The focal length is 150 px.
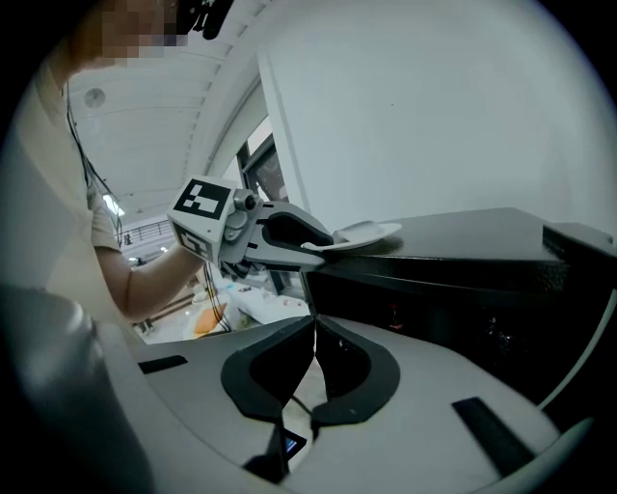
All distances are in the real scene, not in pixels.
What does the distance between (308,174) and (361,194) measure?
0.866ft

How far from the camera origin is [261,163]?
1.291m

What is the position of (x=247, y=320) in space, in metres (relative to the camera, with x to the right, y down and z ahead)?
(-0.907, 1.024, 1.731)

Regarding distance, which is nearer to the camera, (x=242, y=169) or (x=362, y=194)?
(x=362, y=194)

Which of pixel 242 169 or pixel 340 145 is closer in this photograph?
pixel 340 145

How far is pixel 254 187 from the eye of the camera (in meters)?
1.423

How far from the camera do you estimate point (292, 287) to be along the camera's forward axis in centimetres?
158.1

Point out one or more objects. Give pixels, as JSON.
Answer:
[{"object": "plate", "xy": [366, 232]}]

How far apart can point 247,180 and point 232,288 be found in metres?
1.653

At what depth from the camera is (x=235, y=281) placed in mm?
2413

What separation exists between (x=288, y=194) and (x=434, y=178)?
2.011 feet

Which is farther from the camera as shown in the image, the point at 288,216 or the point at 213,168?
the point at 213,168

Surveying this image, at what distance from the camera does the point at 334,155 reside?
1.714 ft

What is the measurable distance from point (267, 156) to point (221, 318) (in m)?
1.746

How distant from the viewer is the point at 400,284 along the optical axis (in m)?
0.115

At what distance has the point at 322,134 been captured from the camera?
52.0 cm

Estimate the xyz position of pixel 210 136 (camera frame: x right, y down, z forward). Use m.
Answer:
(-1.410, -1.471, 1.451)

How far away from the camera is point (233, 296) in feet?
6.018
